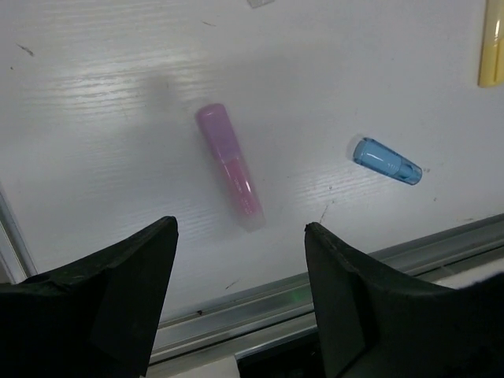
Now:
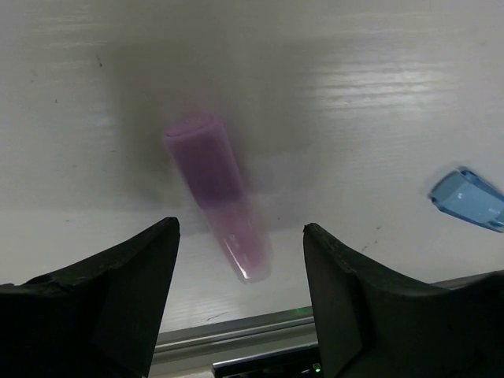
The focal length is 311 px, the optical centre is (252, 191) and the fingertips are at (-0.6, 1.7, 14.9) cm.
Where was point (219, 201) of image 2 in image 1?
[226, 154]
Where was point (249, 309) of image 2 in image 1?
[256, 274]
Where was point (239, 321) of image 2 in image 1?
[250, 294]
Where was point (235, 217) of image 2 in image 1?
[238, 164]
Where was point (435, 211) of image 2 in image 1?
[360, 167]
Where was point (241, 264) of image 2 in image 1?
[244, 208]
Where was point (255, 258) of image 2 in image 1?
[253, 204]
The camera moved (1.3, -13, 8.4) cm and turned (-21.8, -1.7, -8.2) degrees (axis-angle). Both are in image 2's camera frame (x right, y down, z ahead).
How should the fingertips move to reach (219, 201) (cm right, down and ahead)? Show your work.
Match in image 1: (226, 154)
Lens distortion: small
Corrected for the turn = (226, 154) rotated by (21.8, 1.7, 8.2) degrees = (248, 19)
Shift in y = 19 - 201 = -182 px
Pixels from centre = 19 - 191 = -172 px
Depth = (focal length · move down - pixels from centre · move ahead) / shift = (311 · (-13) - (-172) · 8.4) / (-182) = (-4043 - (-1444.8)) / (-182) = -2598.2 / (-182) = 14.3 cm
Right of the camera = (x - centre x) · depth / focal length = (219 - 252) · 14.3 / 311 = -1.5 cm
Down from the camera = (y - centre y) · depth / focal length = (201 - 191) · 14.3 / 311 = 0.5 cm
From the fingertips = (right, down, depth) - fingertips = (-1.5, 0.5, 14.3) - (-0.6, 1.7, 14.9) = (-0.9, -1.2, -0.6) cm
Would closing now pinch that exact spot? maybe
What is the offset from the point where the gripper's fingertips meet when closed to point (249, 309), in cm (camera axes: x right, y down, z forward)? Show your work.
Match in image 1: (256, 274)
Lens distortion: small
Corrected for the turn = (256, 274) rotated by (21.8, 1.7, 8.2) degrees = (262, 154)
Shift in y = 154 - 309 = -155 px
Pixels from centre = 154 - 191 = -37 px
Depth = (focal length · move down - pixels from centre · move ahead) / shift = (311 · (-13) - (-37) · 8.4) / (-155) = (-4043 - (-310.8)) / (-155) = -3732.2 / (-155) = 24.1 cm
Right of the camera = (x - centre x) · depth / focal length = (249 - 252) · 24.1 / 311 = -0.2 cm
Down from the camera = (y - centre y) · depth / focal length = (309 - 191) · 24.1 / 311 = 9.1 cm
From the fingertips = (right, down, depth) - fingertips = (-0.2, 9.1, 24.1) - (-0.6, 1.7, 14.9) = (0.4, 7.4, 9.2) cm
Would closing now pinch that exact spot? no
